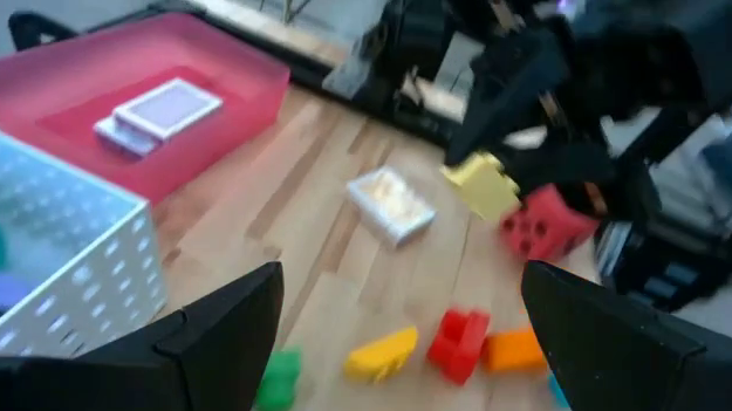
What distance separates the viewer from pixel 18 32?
0.469 meters

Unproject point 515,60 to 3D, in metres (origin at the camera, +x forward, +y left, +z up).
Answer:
(0.204, -0.081, 0.079)

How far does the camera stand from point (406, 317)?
36.4cm

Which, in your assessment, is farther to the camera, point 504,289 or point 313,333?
point 504,289

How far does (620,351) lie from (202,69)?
1.908ft

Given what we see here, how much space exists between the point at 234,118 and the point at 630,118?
1.193ft

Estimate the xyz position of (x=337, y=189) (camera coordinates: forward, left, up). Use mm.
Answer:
(456, 34, 20)

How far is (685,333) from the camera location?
6.3 cm

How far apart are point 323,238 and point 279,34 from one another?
1.433 feet

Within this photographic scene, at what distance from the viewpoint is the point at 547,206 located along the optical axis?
0.418m

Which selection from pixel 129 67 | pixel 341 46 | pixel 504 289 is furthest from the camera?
pixel 341 46

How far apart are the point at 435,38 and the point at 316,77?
0.625 feet

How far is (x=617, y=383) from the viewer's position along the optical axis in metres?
0.070

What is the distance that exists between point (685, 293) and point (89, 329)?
767 mm

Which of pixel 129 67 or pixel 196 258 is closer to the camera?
pixel 196 258

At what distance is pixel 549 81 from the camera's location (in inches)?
7.77

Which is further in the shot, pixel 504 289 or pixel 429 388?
pixel 504 289

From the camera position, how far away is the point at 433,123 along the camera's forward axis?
580 mm

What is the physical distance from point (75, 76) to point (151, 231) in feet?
1.035

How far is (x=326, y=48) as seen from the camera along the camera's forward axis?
2.213ft

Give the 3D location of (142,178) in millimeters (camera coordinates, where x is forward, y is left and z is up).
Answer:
(337, 198, 24)

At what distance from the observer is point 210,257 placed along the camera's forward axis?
35.2cm

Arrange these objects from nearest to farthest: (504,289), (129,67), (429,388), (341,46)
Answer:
(429,388)
(504,289)
(129,67)
(341,46)
